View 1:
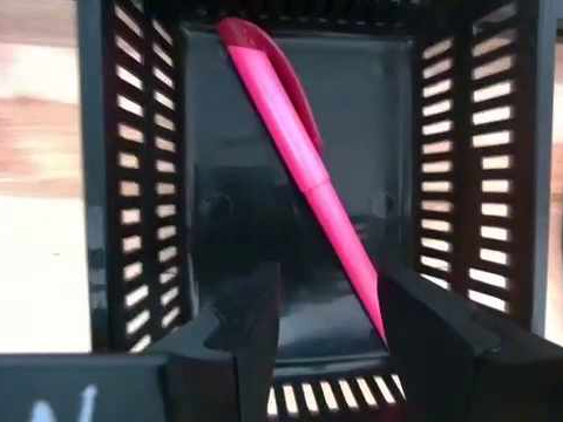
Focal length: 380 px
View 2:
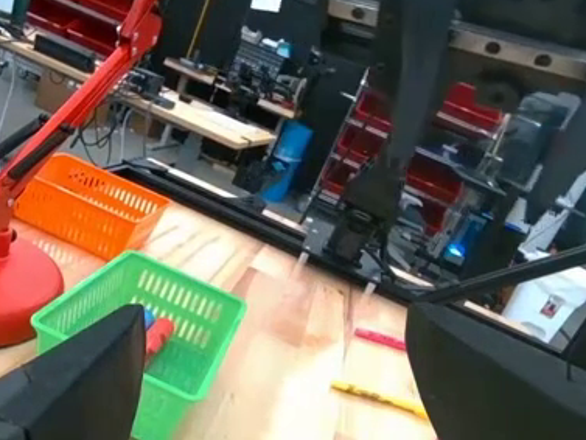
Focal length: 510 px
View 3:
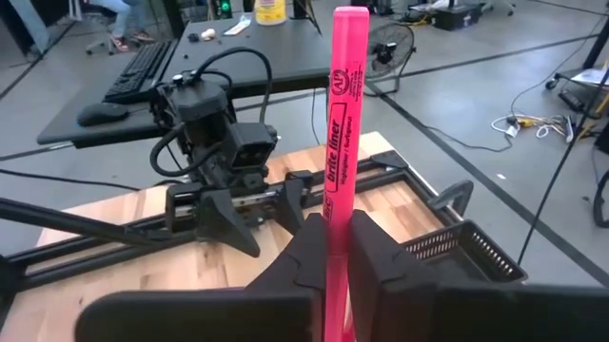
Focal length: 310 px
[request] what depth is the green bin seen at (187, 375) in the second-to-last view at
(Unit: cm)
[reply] Roughly 38.9cm.
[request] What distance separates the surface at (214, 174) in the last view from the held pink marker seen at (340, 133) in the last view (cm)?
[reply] Roughly 29.5cm.
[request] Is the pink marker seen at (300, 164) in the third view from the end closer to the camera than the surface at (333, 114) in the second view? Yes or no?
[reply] Yes.
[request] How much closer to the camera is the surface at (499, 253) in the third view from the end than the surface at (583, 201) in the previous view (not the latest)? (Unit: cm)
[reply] 433.9cm.
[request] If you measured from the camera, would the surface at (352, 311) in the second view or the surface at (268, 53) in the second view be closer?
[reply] The surface at (352, 311) in the second view.
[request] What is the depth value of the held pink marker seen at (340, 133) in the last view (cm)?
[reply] Roughly 9.0cm.
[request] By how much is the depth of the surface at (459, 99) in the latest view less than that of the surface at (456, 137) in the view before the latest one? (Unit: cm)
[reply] 221.5cm.
